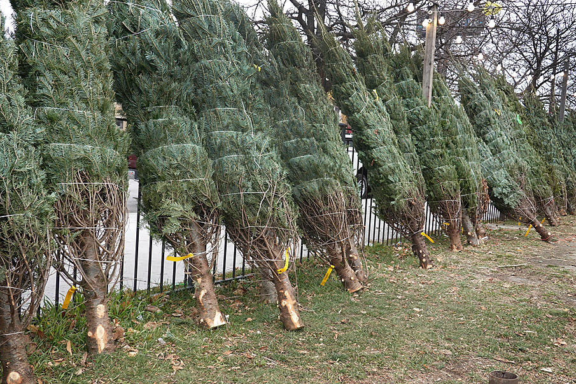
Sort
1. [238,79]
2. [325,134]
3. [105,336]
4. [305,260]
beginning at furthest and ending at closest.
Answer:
[305,260]
[325,134]
[238,79]
[105,336]

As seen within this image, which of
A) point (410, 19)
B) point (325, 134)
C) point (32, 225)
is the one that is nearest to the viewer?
point (32, 225)

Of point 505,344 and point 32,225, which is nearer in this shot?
point 32,225

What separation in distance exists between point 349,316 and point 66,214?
2592 mm

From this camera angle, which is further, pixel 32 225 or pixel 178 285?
pixel 178 285

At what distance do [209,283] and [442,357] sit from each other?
1.88 meters

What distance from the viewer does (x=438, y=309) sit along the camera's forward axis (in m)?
4.69

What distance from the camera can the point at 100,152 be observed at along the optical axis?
323 cm

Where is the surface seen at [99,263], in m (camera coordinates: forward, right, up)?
(3.27, -1.28, -0.49)

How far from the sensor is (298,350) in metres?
3.65

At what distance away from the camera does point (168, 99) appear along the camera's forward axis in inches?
152

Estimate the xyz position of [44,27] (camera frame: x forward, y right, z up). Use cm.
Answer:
(310, -157, 107)

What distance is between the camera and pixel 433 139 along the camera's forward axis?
23.1ft

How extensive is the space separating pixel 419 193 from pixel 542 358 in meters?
3.14

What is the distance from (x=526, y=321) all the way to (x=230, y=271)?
133 inches

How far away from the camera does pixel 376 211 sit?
6.58 metres

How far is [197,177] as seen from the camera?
3771 millimetres

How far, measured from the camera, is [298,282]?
5.32m

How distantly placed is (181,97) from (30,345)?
2132 millimetres

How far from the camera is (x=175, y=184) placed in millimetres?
3681

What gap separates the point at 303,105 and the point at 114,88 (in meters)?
1.95

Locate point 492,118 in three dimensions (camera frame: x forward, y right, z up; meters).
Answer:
(8.91, 3.78, 1.35)

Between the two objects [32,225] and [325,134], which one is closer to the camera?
[32,225]
